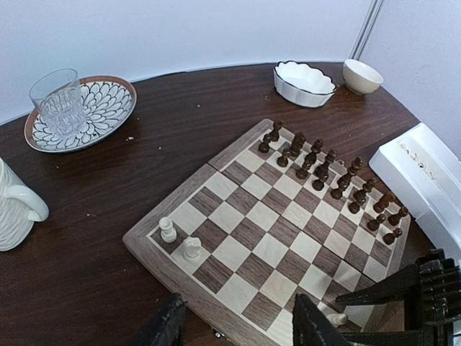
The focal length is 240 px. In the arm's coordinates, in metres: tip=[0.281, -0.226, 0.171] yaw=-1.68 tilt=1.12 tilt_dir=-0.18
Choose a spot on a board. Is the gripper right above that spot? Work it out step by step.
Board: pixel (279, 241)
Spot straight below the gripper: (217, 328)
Offset right in the image ≈ 0.064 m
Offset up in the image ≈ 0.096 m
Image right, in the arm's axes = (cos(yaw), sin(yaw)) = (cos(-1.68), sin(-1.68)) = (-0.109, -0.994)
Image up, in the arm's axes = (-sin(yaw), cos(yaw)) = (0.994, -0.109)
Move = offset right · image right + offset up · image up = 0.064 · (-0.109, -0.994) + 0.096 · (0.994, -0.109) = (0.088, -0.074) m
New position = tip + move = (0.281, -0.226) + (0.088, -0.074) = (0.369, -0.300) m
Length of the move = √(0.088² + (-0.074)²) = 0.115 m
Lined up (within 0.02 m)? 0.115 ≥ 0.02, so no
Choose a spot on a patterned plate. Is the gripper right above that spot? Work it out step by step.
Patterned plate: pixel (108, 96)
Spot straight below the gripper: (217, 328)
Offset right in the image ≈ -0.228 m
Offset up in the image ≈ 0.349 m
Image right, in the arm's axes = (cos(yaw), sin(yaw)) = (cos(-1.68), sin(-1.68)) = (-0.109, -0.994)
Image up, in the arm's axes = (-sin(yaw), cos(yaw)) = (0.994, -0.109)
Move = offset right · image right + offset up · image up = -0.228 · (-0.109, -0.994) + 0.349 · (0.994, -0.109) = (0.372, 0.189) m
New position = tip + move = (0.281, -0.226) + (0.372, 0.189) = (0.653, -0.037) m
Length of the move = √(0.372² + 0.189²) = 0.417 m
Lined up (within 0.02 m)? 0.417 ≥ 0.02, so no
